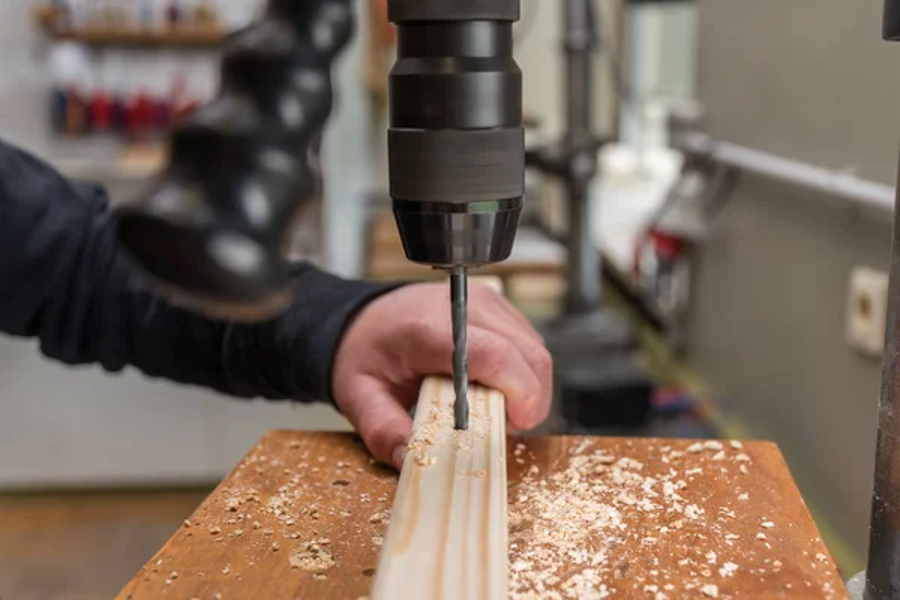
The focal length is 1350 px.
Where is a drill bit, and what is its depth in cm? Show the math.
Position in the image: (459, 345)
Opposite edges: (458, 267), (461, 428)
Apparent span = sqrt((461 - 458)^2 + (428 - 267)^2) = 161 px
Physical span: about 6.3 cm
Depth = focal length * physical span / apparent span = 1350 * 6.3 / 161 = 52.8 cm
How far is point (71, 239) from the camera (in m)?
0.75
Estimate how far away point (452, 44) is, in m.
0.48
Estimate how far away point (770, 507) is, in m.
0.58
